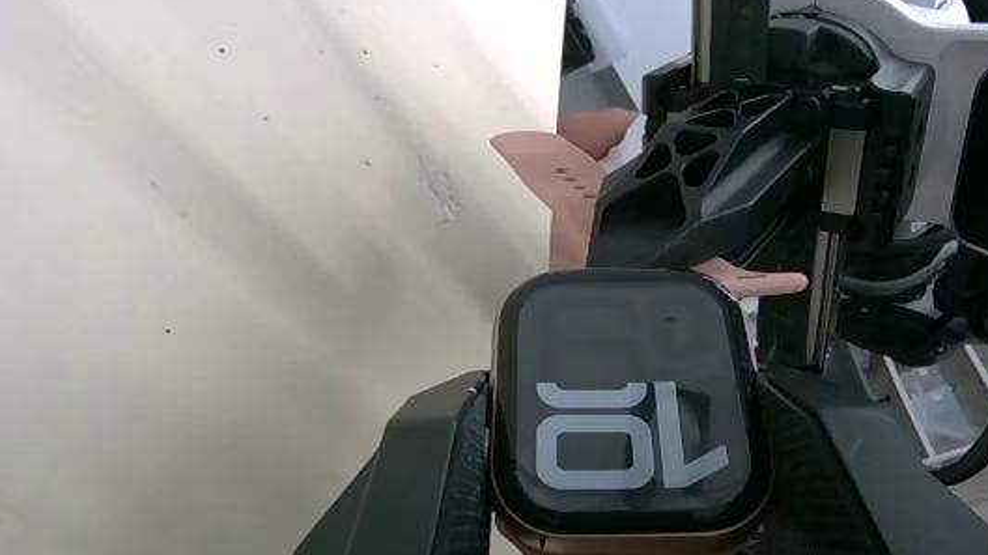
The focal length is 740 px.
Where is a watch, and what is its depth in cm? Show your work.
Pixel: (630, 458)
Edge pixels: (497, 518), (761, 518)
Size in pixels = 761 - 497 = 264 px
Actual size ≈ 3.0 cm
Depth = focal length · actual size / size in pixels = 740 · 3.0 / 264 = 8.4 cm
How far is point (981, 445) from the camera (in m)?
0.222
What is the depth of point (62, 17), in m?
0.138
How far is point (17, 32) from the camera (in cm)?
12.9
